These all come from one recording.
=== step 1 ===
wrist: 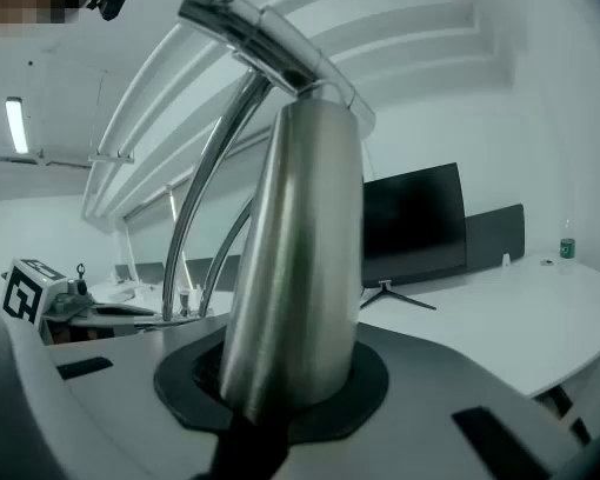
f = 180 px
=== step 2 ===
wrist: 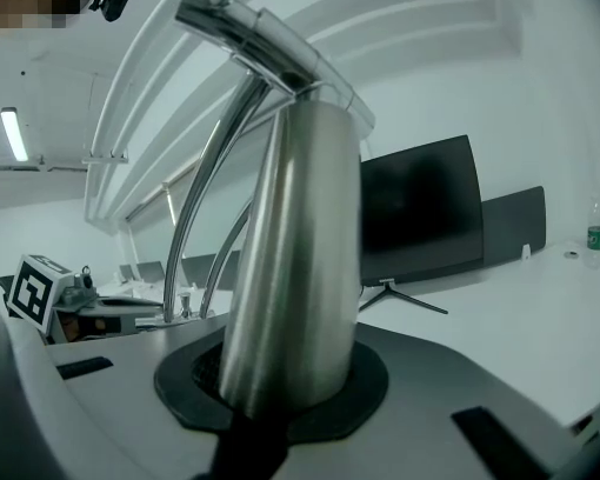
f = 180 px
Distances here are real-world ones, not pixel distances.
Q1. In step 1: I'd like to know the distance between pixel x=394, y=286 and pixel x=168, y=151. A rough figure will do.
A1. 182 centimeters

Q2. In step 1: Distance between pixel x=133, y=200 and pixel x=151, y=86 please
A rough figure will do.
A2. 170 centimeters

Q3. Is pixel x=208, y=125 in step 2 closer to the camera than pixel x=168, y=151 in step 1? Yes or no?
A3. Yes

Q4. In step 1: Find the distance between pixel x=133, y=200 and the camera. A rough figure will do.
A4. 169 centimeters

